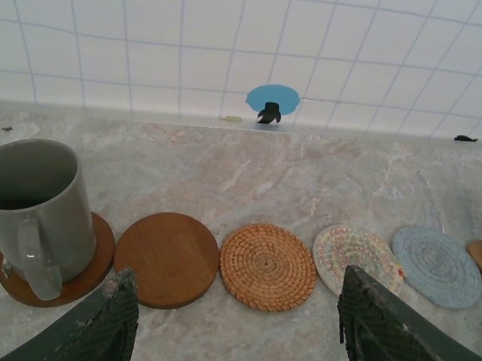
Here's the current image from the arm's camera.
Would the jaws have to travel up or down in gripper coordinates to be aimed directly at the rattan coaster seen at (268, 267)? In the tool frame, the vertical direction toward the rattan coaster seen at (268, 267) is down.
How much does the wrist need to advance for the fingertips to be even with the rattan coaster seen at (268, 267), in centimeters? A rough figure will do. Around 21 centimeters forward.
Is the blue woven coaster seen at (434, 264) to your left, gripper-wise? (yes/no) No.
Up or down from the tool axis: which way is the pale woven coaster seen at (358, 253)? To aim directly at the pale woven coaster seen at (358, 253), the end effector must shift, in its own frame, down.
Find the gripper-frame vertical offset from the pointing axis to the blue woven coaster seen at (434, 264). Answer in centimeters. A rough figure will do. The up/down offset of the blue woven coaster seen at (434, 264) from the tool axis, in the tool frame, is 22 centimeters down.
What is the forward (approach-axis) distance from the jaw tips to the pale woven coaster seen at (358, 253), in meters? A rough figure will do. Around 0.24 meters to go.
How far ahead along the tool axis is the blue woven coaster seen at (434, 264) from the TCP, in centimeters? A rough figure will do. Around 24 centimeters to go.
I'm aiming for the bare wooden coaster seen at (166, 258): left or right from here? It's left for the bare wooden coaster seen at (166, 258).
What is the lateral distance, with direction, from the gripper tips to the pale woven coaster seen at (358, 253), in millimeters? About 143 millimeters to the right.
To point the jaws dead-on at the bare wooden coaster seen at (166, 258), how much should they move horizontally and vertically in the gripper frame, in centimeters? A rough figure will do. To center the bare wooden coaster seen at (166, 258) on the tool axis, the gripper moves 7 centimeters to the left and 17 centimeters down.
